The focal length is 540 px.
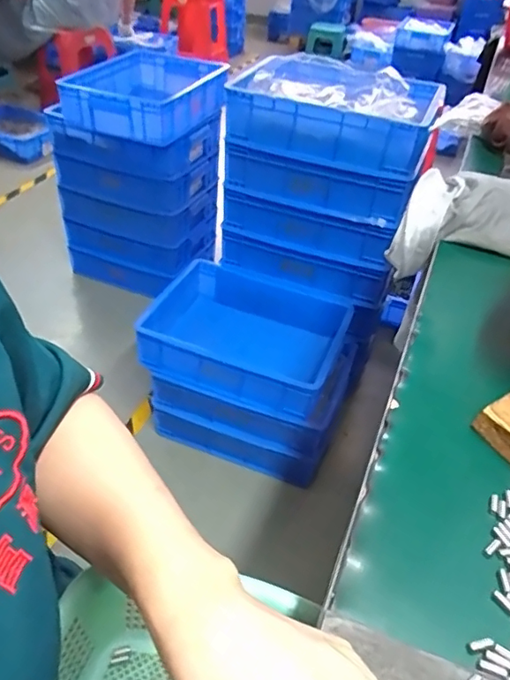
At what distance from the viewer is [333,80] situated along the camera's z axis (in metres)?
1.241

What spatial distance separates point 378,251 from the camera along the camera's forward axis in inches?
45.43

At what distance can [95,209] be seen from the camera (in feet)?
5.140

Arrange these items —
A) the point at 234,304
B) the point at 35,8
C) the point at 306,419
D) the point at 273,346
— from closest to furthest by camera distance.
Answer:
the point at 306,419
the point at 273,346
the point at 234,304
the point at 35,8

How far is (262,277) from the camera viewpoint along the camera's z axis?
4.235ft

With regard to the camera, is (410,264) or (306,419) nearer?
(410,264)

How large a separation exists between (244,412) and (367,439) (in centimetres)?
35.1

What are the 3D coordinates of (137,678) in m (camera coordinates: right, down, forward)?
(-0.084, 0.242, 0.390)

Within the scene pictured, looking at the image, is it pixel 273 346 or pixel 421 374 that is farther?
pixel 273 346

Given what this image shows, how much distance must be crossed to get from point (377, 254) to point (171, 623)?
101.6cm

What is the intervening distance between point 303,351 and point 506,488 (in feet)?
2.767

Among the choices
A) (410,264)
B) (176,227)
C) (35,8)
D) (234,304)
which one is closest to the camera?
(410,264)

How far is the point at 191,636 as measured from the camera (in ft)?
0.758

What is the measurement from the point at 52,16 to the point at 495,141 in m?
2.219

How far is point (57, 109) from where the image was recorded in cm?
142.1

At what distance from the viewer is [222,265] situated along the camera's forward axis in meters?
1.312

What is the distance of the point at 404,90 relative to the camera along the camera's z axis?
108.8cm

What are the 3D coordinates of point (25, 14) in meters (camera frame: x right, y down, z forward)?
(-1.012, -1.431, 2.397)

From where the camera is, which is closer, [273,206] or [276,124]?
[276,124]

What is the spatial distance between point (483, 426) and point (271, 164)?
0.869 m

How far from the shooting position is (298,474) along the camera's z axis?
3.868 ft

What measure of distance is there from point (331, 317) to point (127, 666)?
0.960m

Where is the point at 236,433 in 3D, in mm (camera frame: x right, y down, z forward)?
(-40, 205, 1200)
